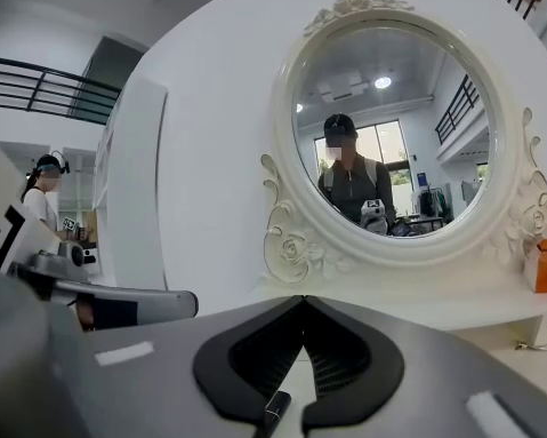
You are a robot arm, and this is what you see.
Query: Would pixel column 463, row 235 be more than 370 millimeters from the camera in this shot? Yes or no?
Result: no
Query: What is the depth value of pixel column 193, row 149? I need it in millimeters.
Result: 655
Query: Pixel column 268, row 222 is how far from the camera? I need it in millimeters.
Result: 412
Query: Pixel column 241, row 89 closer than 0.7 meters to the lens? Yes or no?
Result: yes
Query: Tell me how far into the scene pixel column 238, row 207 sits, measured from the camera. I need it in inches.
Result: 20.2
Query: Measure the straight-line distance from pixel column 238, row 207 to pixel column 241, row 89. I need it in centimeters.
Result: 39.6
